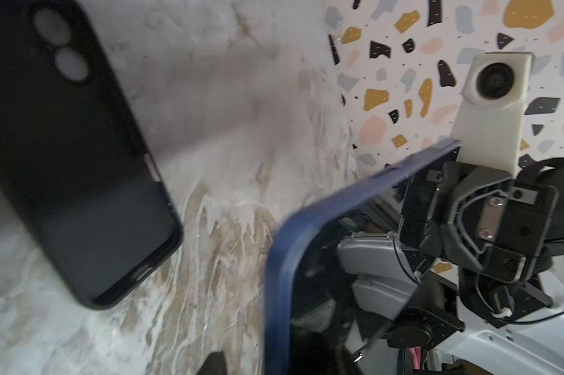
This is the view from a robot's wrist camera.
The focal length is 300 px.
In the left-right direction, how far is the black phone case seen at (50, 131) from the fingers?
0.117 m to the left
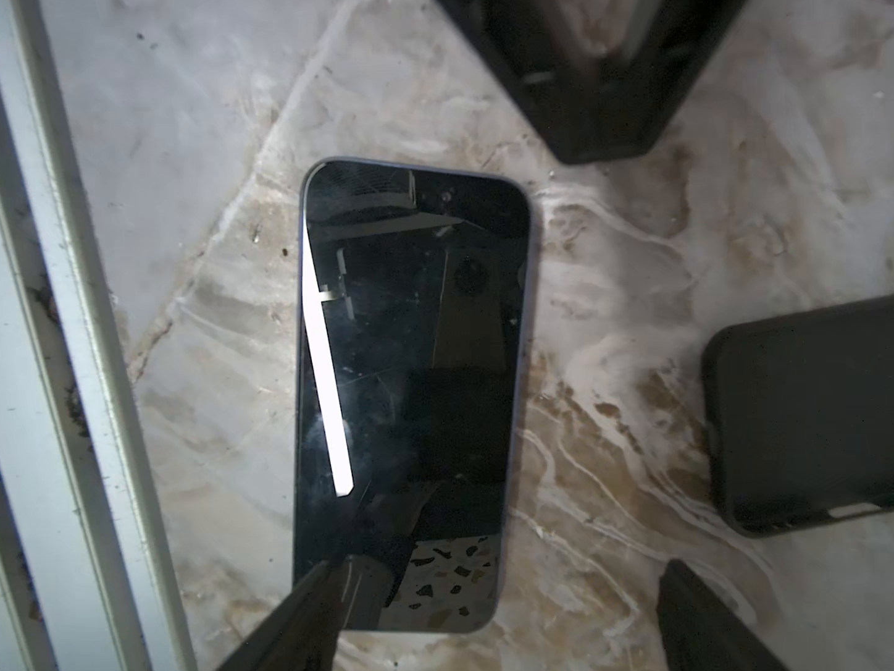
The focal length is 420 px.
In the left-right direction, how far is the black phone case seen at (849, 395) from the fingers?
0.133 m to the right
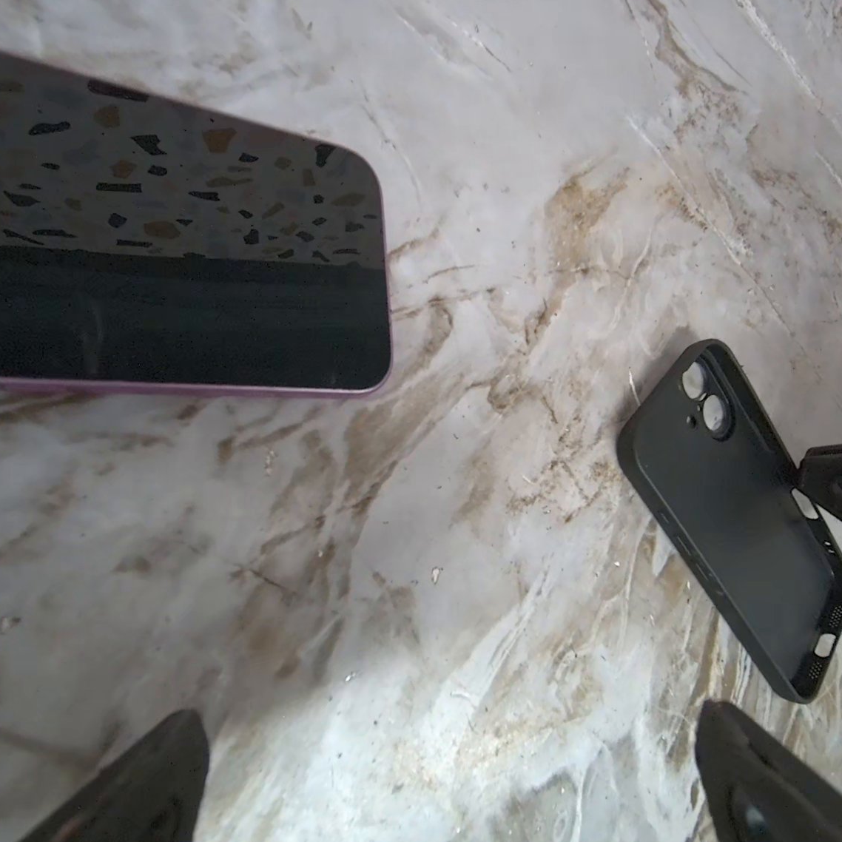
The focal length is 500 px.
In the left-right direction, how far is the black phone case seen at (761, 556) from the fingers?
0.144 m to the right
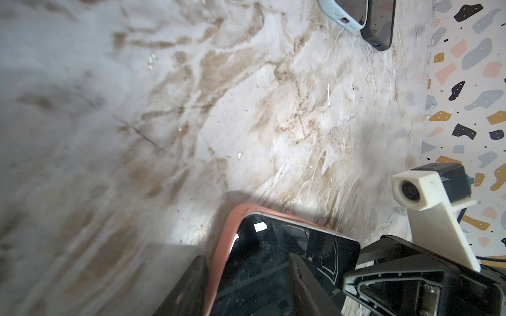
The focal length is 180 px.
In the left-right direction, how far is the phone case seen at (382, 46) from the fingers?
0.163 m to the right
